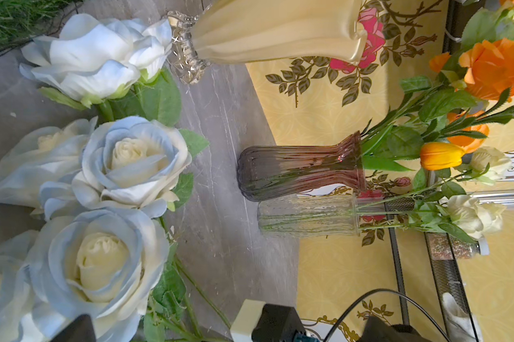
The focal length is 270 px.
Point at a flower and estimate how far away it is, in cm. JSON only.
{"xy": [500, 64], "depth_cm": 29.9}
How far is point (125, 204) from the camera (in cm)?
17.5
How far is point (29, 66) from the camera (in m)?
0.200
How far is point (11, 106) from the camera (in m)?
0.191
